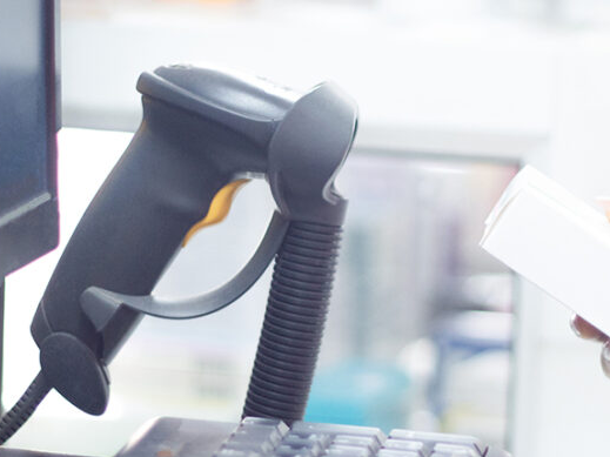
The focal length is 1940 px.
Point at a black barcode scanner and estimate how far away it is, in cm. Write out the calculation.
Location: (186, 200)
Edge pixels: (2, 439), (327, 83)
Span in the image = sqrt((327 - 2)^2 + (439 - 83)^2) = 482 px
True span: about 22.2 cm
Distance from the camera = focal length * true span / span in the image = 1940 * 22.2 / 482 = 89.4 cm
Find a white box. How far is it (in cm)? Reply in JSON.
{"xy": [608, 277], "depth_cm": 83.3}
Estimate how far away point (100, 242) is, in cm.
90.3
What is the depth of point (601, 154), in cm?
131.8
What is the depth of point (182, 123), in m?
0.890
